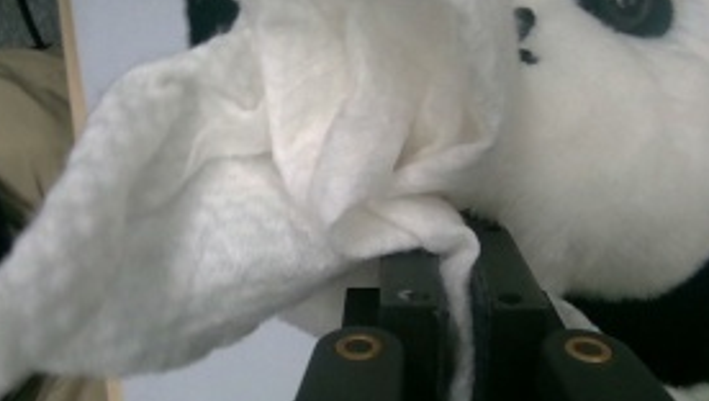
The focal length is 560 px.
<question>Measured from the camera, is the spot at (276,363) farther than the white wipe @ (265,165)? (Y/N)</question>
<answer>Y.</answer>
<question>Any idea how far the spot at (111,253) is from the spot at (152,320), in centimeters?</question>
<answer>1.3 centimeters.</answer>
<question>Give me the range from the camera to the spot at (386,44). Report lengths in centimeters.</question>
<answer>9.4 centimeters.</answer>
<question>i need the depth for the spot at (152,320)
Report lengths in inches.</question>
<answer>3.7 inches.</answer>
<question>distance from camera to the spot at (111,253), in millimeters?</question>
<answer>89 millimeters.</answer>
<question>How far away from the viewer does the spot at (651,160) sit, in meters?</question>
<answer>0.104 meters.</answer>
